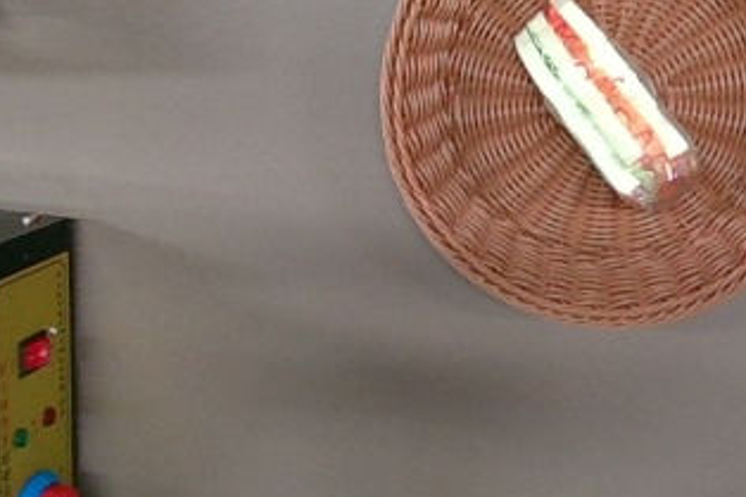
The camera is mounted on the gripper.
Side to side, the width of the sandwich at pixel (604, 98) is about 0.05 meters.
